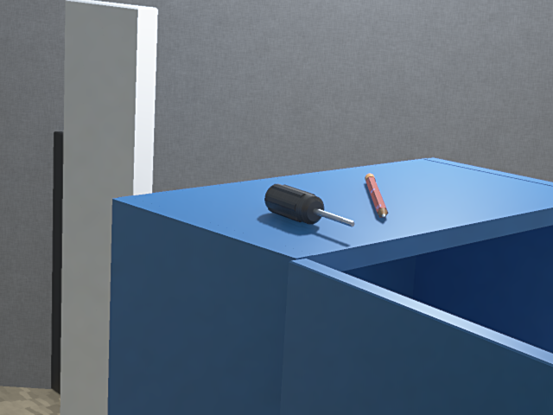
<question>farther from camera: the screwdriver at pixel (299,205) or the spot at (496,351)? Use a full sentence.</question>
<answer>Depth comparison of the screwdriver at pixel (299,205) and the spot at (496,351): the farther is the screwdriver at pixel (299,205).</answer>
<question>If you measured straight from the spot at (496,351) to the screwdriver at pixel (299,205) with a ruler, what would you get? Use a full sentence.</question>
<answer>The vector from the spot at (496,351) to the screwdriver at pixel (299,205) has a length of 10.0in.</answer>
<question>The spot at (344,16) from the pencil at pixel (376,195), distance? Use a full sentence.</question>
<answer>distance from the spot at (344,16) to the pencil at pixel (376,195) is roughly 107.8in</answer>
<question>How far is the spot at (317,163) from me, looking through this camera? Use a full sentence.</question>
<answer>The camera's distance to the spot at (317,163) comes out to 143.0in.</answer>
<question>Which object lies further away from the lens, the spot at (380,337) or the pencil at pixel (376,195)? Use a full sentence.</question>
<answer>Of the two, the spot at (380,337) and the pencil at pixel (376,195), the farther is the pencil at pixel (376,195).</answer>
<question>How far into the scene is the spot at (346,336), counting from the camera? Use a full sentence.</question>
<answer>The spot at (346,336) sits 25.5in from the camera.</answer>
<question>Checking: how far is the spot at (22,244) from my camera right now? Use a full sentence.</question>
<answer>Measured from the camera, the spot at (22,244) is 146.3in away.</answer>
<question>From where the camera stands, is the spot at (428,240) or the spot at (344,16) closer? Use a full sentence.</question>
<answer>Looking at the spot at (428,240) and the spot at (344,16), the camera sits closer to the spot at (428,240).</answer>
